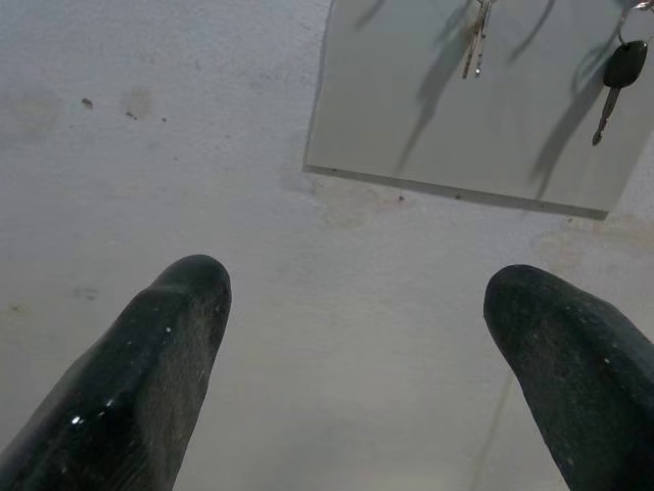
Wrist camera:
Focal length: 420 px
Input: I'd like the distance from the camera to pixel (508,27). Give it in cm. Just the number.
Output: 32.5
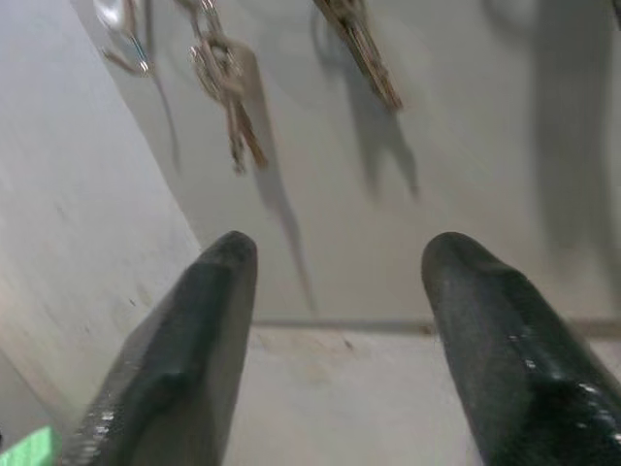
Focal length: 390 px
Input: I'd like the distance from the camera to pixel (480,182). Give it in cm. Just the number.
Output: 12.7
